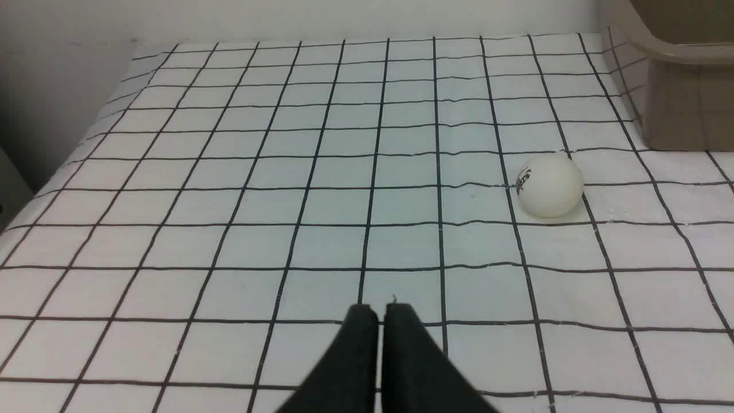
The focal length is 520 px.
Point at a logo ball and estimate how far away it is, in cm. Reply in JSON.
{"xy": [550, 186], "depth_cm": 31.5}
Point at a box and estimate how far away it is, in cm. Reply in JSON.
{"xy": [682, 97], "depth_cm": 33.6}
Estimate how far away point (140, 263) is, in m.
0.329
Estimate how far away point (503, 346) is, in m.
0.266
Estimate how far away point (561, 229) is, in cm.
32.4
